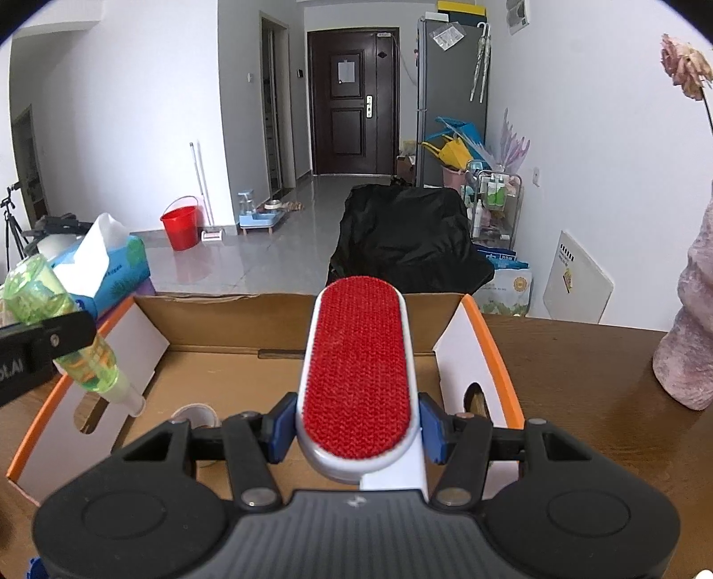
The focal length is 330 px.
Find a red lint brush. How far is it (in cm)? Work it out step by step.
Pixel: (359, 365)
Endpoints: (300, 382), (415, 377)
Span in pixels = √((415 - 300)² + (382 - 377)²) = 115 px
Actual span ≈ 4.8 cm
Depth = focal length × actual span / span in pixels = 330 × 4.8 / 115 = 13.8 cm
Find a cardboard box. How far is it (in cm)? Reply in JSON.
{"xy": [285, 321], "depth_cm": 28.9}
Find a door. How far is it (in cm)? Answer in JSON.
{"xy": [352, 98], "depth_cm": 358.9}
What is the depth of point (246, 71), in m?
2.120
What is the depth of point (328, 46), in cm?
314.4
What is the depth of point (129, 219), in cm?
251.7
